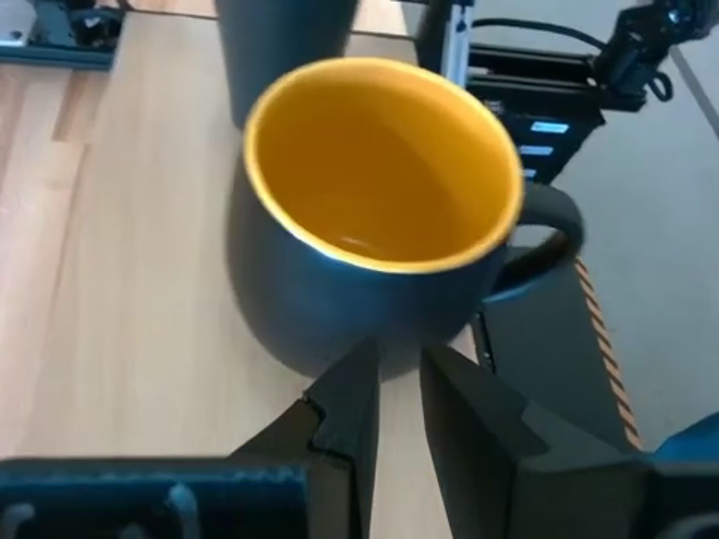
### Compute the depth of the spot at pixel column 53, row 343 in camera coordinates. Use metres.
About 0.208m.

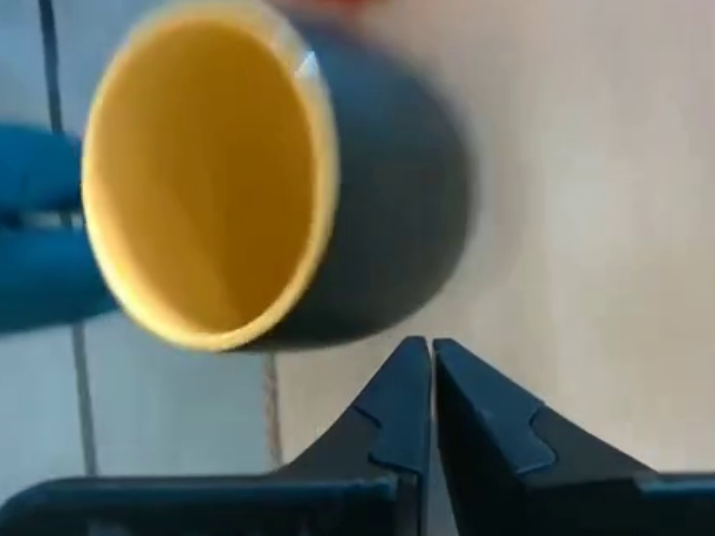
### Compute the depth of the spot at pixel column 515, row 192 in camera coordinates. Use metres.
About 0.197m.

